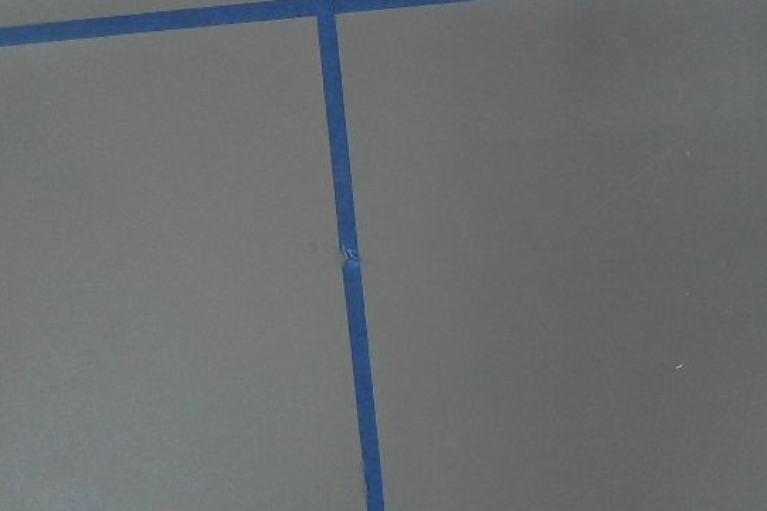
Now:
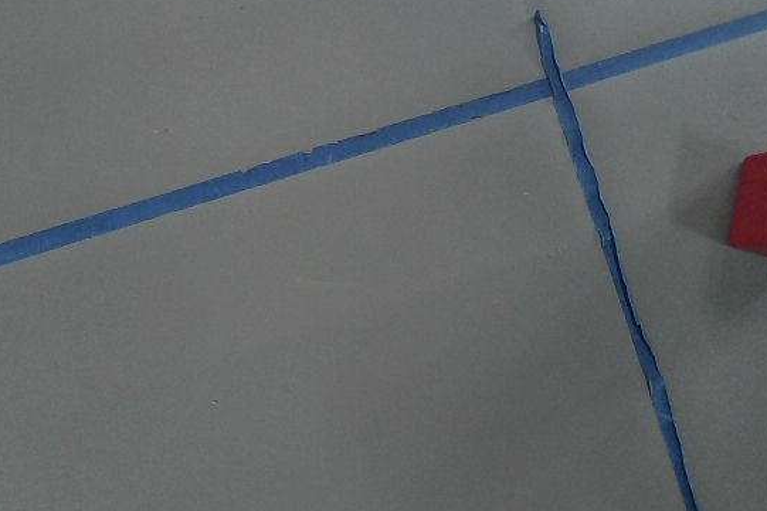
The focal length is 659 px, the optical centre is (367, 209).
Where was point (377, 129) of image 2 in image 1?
out of view
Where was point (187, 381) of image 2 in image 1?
[659, 133]
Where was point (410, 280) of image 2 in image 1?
out of view
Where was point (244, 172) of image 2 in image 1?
out of view
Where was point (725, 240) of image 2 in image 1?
out of view
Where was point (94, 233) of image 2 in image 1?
out of view
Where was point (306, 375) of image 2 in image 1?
[758, 153]
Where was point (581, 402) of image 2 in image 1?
out of view
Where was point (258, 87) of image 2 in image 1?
out of view
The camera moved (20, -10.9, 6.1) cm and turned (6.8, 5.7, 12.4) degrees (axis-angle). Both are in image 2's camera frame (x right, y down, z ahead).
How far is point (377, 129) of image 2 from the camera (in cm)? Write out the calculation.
In image 1: out of view, so can't triangulate
Estimated depth ≈ 33.3 cm
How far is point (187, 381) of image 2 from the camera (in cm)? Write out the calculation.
In image 1: (659, 133)
Lens distortion: small
With the camera's turn undone = (659, 133) rotated by (-6.8, -5.7, -12.4) degrees = (568, 161)
Shift in x = 568 - 187 = 381 px
Pixels from centre = 568 - 367 = 201 px
Depth = (focal length · move right - pixels from centre · move ahead) / shift = (659 · 20 - 201 · 6.1) / 381 = (13180 - 1226.1) / 381 = 11953.9 / 381 = 31.4 cm
